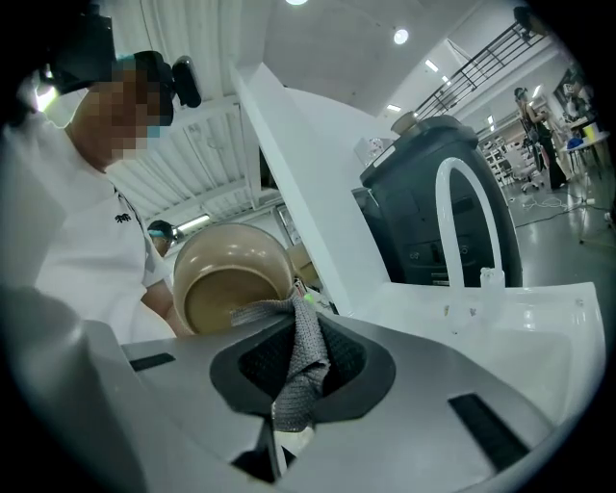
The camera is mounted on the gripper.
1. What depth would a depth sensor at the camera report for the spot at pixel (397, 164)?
about 49.5 cm
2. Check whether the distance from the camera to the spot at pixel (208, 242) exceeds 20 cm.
no
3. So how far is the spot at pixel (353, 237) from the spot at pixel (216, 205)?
about 312.9 cm
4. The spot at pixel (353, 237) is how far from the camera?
about 59.8 cm
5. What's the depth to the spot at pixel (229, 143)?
about 157.6 cm
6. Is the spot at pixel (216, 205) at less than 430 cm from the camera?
yes
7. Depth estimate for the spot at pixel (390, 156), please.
about 46.9 cm
